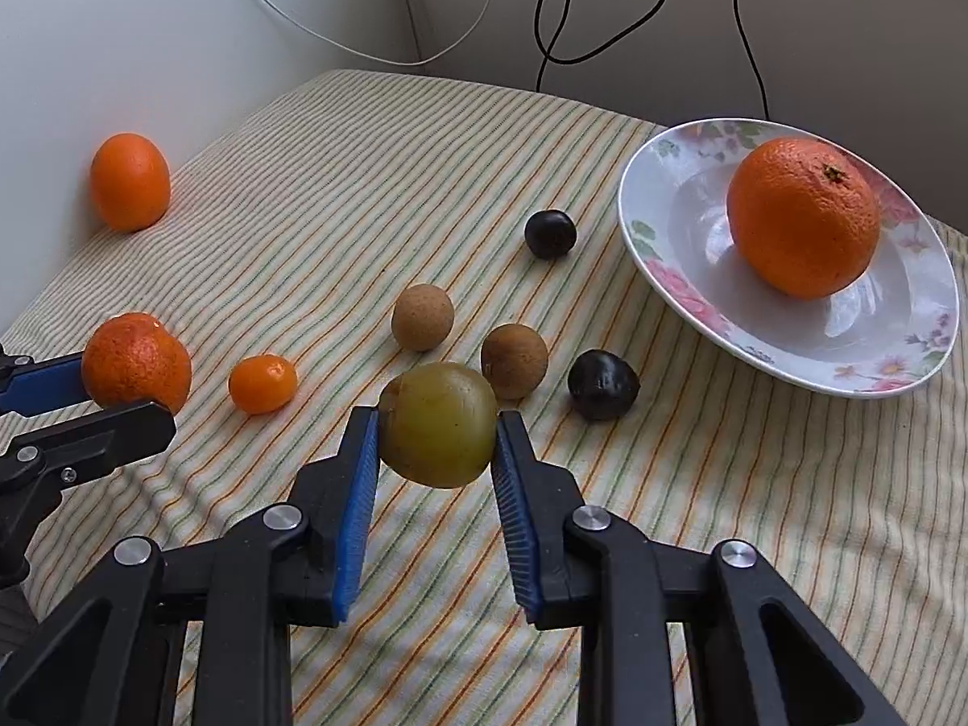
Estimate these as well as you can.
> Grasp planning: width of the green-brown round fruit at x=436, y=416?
2.7 centimetres
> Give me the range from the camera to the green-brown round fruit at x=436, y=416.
10.8 centimetres
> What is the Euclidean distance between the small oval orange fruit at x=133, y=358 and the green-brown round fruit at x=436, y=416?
9.6 centimetres
